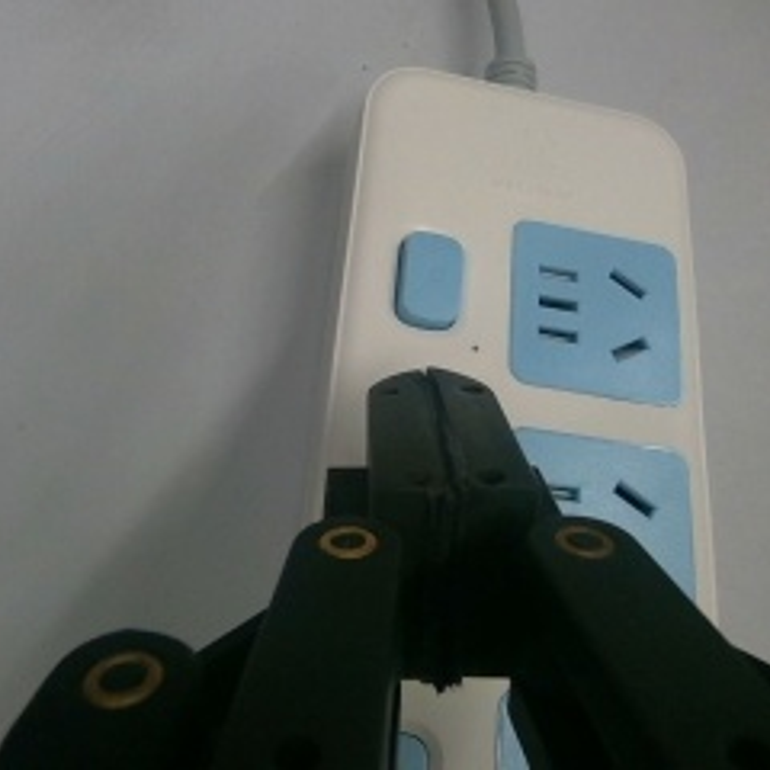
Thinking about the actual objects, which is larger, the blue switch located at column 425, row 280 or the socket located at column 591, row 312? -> The socket.
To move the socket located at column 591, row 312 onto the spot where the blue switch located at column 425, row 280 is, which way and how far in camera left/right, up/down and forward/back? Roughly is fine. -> Left by 0.03 metres, up by 0.01 metres, back by 0.00 metres.
